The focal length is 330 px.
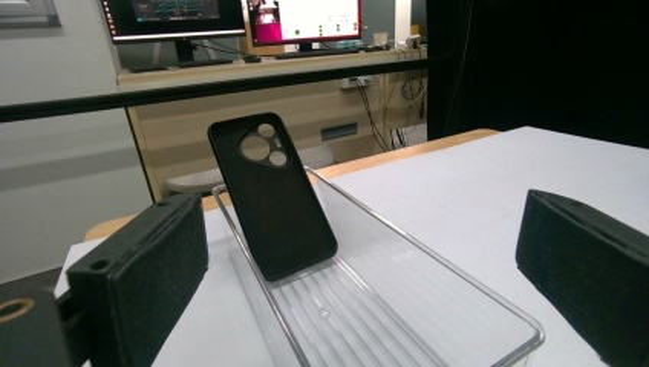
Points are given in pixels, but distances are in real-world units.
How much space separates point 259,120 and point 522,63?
4.931 ft

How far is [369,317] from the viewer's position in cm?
24.9

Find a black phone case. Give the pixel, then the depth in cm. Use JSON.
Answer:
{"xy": [273, 196], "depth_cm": 31.9}

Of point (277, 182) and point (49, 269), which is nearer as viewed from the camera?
point (277, 182)

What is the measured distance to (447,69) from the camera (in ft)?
4.88

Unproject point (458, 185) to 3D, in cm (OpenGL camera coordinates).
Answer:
(18.3, -0.5, -45.2)

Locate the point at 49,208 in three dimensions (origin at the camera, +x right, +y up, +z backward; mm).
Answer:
(-1001, -96, -1198)

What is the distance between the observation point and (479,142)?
606 millimetres

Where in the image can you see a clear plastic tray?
(427,305)

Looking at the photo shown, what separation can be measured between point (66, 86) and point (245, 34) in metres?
0.87

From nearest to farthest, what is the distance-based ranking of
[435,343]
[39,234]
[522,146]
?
[435,343] → [522,146] → [39,234]

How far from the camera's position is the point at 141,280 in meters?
0.06

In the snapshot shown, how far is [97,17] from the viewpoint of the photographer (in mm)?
1107

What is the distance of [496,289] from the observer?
26.7 centimetres

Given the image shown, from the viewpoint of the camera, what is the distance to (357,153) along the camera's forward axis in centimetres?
205.1

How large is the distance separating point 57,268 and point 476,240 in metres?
1.55

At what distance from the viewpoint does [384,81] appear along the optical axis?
172.1 centimetres

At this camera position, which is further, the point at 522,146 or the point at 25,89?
the point at 25,89

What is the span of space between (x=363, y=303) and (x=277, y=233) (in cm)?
9.8
